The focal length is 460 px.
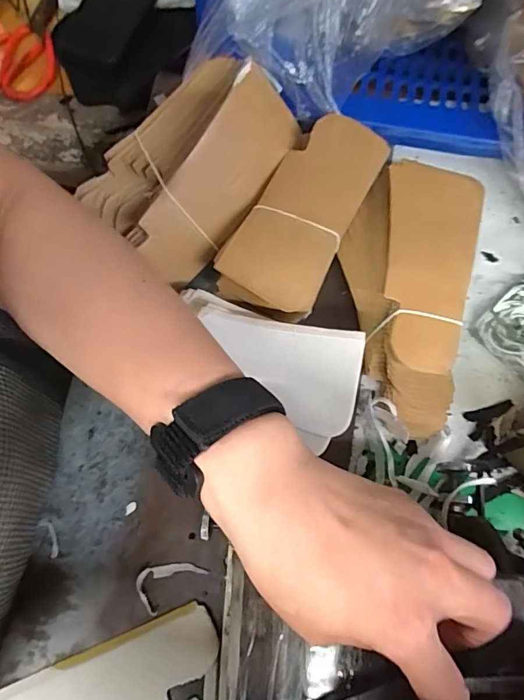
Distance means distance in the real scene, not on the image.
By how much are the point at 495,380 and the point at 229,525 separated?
1.025ft

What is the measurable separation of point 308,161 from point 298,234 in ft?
0.237

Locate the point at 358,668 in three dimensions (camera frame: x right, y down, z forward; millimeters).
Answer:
(48, 157, 215)

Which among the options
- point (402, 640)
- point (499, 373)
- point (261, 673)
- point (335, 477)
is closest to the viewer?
point (402, 640)

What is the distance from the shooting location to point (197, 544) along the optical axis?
36.8 cm

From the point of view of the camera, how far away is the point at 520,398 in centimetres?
39.1

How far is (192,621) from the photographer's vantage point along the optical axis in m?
0.347

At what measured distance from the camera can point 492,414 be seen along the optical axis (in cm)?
38.9

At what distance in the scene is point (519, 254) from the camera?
435mm

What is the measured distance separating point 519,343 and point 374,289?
0.441 feet

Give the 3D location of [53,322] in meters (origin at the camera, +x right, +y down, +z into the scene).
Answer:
(-0.102, -0.013, 0.233)

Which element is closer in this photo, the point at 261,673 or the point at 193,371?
the point at 193,371

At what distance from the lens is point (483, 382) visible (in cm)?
40.1

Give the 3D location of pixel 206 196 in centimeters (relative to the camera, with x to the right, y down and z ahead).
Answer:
(-4.6, -12.7, 39.7)

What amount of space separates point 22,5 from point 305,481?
70.3cm

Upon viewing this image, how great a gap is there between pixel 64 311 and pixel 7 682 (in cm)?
30.9

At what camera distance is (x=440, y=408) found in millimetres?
383

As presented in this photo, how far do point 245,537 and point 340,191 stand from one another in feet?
1.014

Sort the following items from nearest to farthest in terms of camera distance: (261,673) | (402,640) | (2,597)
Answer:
(402,640)
(261,673)
(2,597)

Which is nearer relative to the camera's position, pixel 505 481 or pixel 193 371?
pixel 193 371

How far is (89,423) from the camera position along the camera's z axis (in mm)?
405

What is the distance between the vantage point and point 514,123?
419 millimetres

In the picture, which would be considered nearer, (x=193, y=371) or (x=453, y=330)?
(x=193, y=371)
